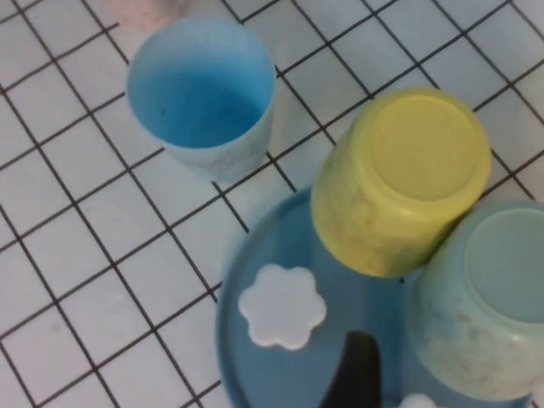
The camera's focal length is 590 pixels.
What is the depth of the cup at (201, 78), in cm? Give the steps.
Physical span ≈ 8.3 cm
Edges: (192, 170), (208, 18)
Apparent span = √((208 − 192)² + (170 − 18)²) = 153 px
Depth = focal length × physical span ÷ apparent span = 590 × 8.3 ÷ 153 = 32.0 cm
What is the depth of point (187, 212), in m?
0.377
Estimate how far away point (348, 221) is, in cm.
25.9
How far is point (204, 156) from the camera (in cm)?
30.7
